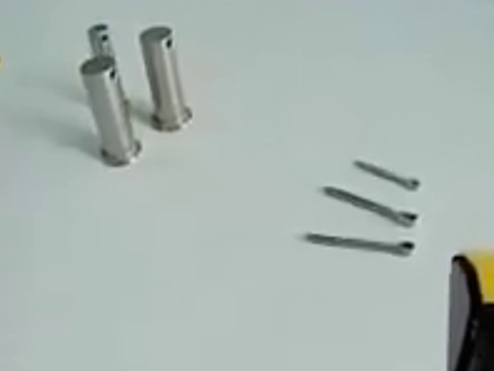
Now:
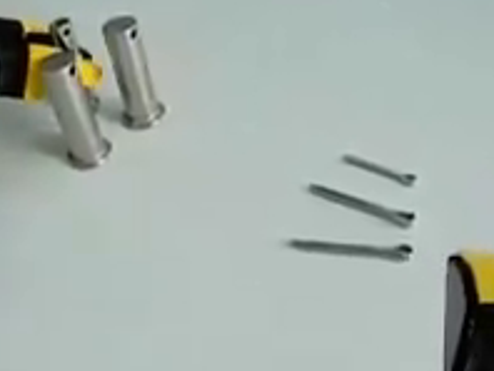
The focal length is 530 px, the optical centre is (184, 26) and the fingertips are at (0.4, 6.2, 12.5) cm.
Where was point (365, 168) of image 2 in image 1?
[373, 172]
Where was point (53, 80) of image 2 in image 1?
[93, 83]
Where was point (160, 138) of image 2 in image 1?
[187, 140]
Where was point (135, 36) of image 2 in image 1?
[170, 45]
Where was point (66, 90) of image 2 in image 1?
[105, 92]
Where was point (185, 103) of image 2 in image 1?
[211, 108]
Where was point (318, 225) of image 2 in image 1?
[328, 221]
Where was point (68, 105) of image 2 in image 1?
[106, 106]
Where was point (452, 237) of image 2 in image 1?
[454, 243]
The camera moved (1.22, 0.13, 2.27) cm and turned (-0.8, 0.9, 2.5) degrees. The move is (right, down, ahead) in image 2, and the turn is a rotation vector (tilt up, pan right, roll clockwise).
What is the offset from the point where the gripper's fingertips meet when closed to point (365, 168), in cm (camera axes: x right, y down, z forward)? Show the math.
In image 1: (373, 172)
Lens distortion: too large to triangulate
Depth by eye ≈ 24.5 cm
Right of the camera ≈ 8.9 cm
Down from the camera ≈ 7.0 cm
From the fingertips = (right, down, depth) - fingertips = (8.9, 7.0, 24.5) - (0.4, 6.2, 12.5) = (8.5, 0.8, 12.0) cm
Between the fingers? no
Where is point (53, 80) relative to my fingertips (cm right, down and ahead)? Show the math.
In image 1: (93, 83)
Lens distortion: small
With the camera's turn undone = (93, 83) rotated by (0.8, -0.9, -2.5) degrees = (87, 80)
Shift in x = 87 - 53 = 34 px
Pixels from centre = 87 - 184 = -97 px
Depth = (focal length × move right - pixels from centre × move ahead) / shift = (530 × 1.22 - (-97) × 2.27) / 34 = (646.6 - (-220.19)) / 34 = 866.79 / 34 = 25.5 cm
Right of the camera ≈ -6.5 cm
Down from the camera ≈ 2.7 cm
From the fingertips = (right, down, depth) - fingertips = (-6.5, 2.7, 25.5) - (0.4, 6.2, 12.5) = (-6.9, -3.5, 13.0) cm
Between the fingers? no
